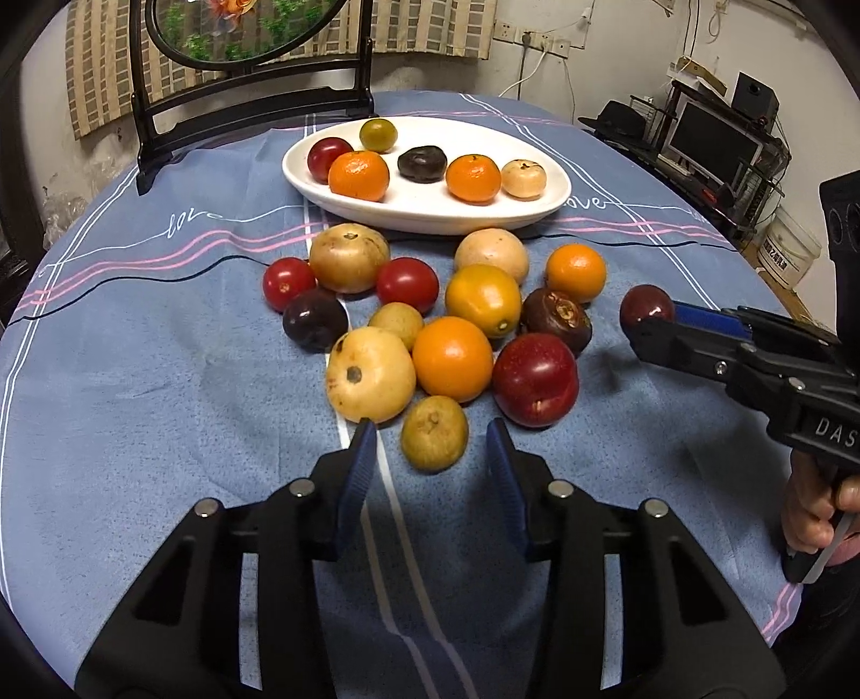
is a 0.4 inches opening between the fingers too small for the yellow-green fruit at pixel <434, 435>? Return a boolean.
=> True
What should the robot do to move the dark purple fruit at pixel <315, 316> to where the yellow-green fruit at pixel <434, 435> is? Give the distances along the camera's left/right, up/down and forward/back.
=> Right 2.1 inches; down 1.7 inches; back 1.2 inches
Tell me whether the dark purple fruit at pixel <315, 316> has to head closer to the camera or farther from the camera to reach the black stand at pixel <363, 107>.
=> Farther
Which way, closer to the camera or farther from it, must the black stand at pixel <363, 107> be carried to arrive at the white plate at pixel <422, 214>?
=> Closer
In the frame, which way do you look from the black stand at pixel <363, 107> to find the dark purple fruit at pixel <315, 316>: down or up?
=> Down
